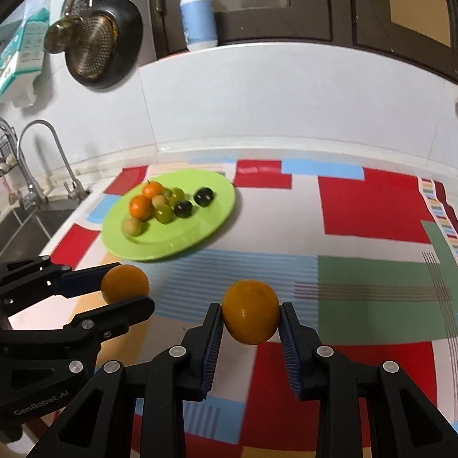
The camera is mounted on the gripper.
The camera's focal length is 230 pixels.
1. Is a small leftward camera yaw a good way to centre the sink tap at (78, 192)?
Yes
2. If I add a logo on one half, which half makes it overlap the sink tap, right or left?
Left
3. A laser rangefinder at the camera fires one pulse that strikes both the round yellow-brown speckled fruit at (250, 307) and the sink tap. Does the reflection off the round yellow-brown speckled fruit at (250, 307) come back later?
No
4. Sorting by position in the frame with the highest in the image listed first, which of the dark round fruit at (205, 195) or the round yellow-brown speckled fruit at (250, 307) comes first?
The dark round fruit
